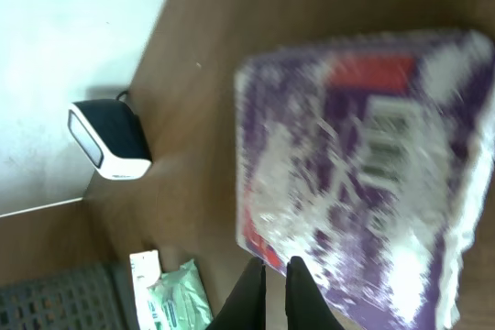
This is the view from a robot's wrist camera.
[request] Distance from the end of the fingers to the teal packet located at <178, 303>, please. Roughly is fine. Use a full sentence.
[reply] The Euclidean distance from the gripper fingertips to the teal packet located at <178, 303> is 34 centimetres.
